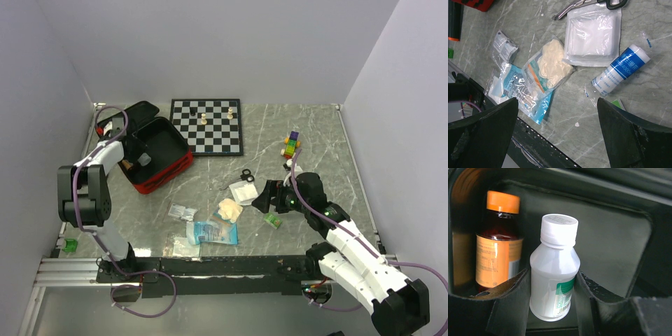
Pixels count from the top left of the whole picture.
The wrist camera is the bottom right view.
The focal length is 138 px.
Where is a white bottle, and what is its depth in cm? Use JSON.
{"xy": [554, 273], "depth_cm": 10.9}
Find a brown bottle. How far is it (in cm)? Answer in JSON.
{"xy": [497, 248], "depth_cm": 12.1}
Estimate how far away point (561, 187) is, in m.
0.138
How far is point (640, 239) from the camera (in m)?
0.210
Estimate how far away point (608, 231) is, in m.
0.193
